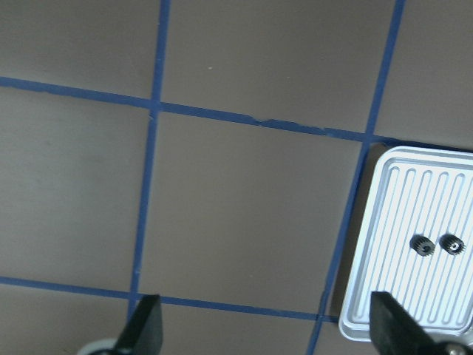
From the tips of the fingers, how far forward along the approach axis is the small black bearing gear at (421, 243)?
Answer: Around 24.9cm.
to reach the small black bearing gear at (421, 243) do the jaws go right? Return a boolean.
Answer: True
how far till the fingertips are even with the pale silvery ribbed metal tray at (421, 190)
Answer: Around 25.0cm.
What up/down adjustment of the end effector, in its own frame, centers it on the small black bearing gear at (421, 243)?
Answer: Down: 5.0cm.
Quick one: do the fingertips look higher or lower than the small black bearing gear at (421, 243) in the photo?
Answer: Lower.
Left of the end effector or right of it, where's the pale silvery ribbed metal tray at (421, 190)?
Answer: Right.
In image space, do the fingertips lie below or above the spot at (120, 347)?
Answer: Above.
